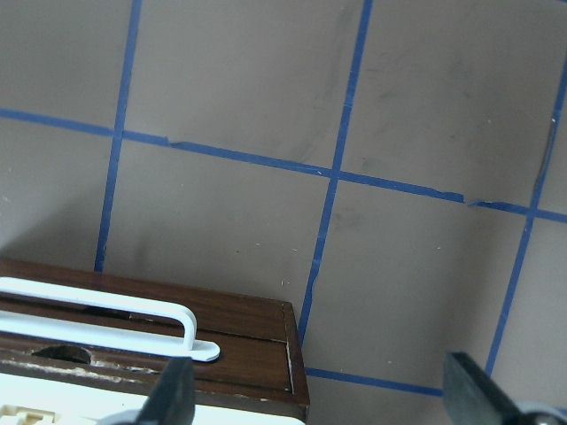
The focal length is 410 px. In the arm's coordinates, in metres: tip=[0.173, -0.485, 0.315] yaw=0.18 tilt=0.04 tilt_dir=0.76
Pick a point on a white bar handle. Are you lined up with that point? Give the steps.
White bar handle: at (12, 322)
Where the gripper would land: (288, 243)
Offset right in the image ≈ -0.213 m
Offset up in the image ≈ -0.032 m
Image right, in the arm's axes = (cos(yaw), sin(yaw)) = (cos(0.18), sin(0.18)) = (0.984, 0.179)
Image up, in the arm's axes = (-sin(yaw), cos(yaw)) = (-0.179, 0.984)
Move = offset right × image right + offset up × image up = -0.213 × (0.984, 0.179) + (-0.032) × (-0.179, 0.984) = (-0.204, -0.070) m
New position = tip + move = (0.173, -0.485) + (-0.204, -0.070) = (-0.031, -0.555) m
Length of the move = √((-0.204)² + (-0.070)²) = 0.216 m
Lined up (within 0.02 m)? 0.216 ≥ 0.02, so no
